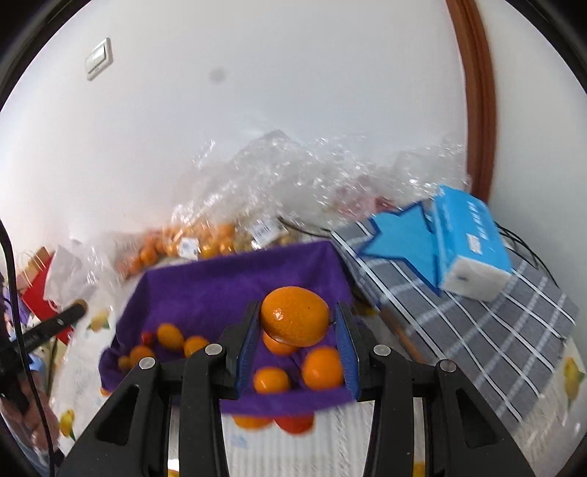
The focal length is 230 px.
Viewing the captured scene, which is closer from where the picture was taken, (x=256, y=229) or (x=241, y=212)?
(x=256, y=229)

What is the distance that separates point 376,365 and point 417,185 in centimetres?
39.3

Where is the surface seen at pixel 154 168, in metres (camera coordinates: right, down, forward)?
(-0.315, -0.178, 0.400)

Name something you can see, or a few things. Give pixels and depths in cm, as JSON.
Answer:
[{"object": "large orange", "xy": [294, 316], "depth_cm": 9.9}, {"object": "grey checked cloth", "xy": [477, 312], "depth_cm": 19.0}, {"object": "blue tissue pack", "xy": [473, 241], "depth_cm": 18.9}]

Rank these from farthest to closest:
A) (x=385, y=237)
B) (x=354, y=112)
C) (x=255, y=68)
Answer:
1. (x=354, y=112)
2. (x=255, y=68)
3. (x=385, y=237)

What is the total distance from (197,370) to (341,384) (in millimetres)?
145

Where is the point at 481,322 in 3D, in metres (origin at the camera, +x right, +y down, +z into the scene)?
(0.204, 0.081, 0.179)

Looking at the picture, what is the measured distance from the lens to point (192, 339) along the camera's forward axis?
0.22 meters

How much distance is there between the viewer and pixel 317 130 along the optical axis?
0.38 metres

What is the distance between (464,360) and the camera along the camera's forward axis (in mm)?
142

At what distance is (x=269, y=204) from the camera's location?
39.0 cm

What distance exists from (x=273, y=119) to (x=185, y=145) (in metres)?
0.19

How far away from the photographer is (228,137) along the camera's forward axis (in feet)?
1.25

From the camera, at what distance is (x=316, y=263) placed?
296 millimetres

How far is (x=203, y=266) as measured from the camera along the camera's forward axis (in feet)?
1.09

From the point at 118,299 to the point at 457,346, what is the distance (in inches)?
21.68

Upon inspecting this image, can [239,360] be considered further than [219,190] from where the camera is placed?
No

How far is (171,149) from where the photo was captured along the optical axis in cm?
38.1
